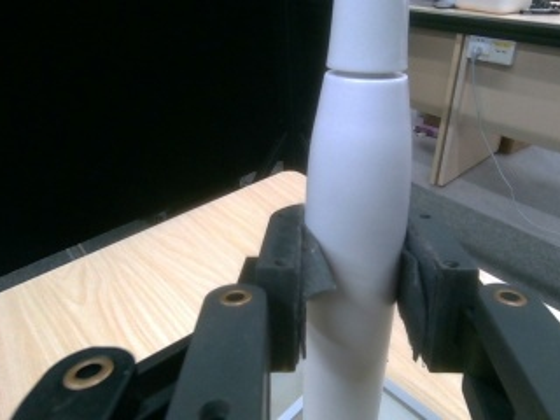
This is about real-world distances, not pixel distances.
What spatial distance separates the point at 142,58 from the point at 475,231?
5.385ft

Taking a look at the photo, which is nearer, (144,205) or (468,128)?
(144,205)

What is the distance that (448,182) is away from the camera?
6.910 ft

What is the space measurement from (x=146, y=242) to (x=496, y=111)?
1.681 metres

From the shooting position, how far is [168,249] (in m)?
0.504

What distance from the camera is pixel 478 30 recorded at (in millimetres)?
1518

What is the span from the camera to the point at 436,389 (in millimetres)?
322

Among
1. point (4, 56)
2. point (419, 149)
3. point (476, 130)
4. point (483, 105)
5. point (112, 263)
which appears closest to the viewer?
point (112, 263)

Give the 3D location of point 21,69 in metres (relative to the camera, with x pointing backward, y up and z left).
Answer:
(-0.551, 0.193, 0.351)

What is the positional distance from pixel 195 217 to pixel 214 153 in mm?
267

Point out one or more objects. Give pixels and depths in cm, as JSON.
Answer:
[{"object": "toothbrush handle", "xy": [356, 254], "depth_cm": 8.6}]

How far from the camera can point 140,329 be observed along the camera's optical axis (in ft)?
1.308

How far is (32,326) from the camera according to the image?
1.350ft

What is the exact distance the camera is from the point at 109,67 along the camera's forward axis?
62.1 centimetres

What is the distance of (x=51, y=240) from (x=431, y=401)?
0.613 metres

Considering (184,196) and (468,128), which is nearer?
(184,196)

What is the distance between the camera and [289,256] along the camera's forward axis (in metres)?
0.079

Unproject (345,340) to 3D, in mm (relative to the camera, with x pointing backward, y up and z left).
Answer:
(-96, -33, -17)
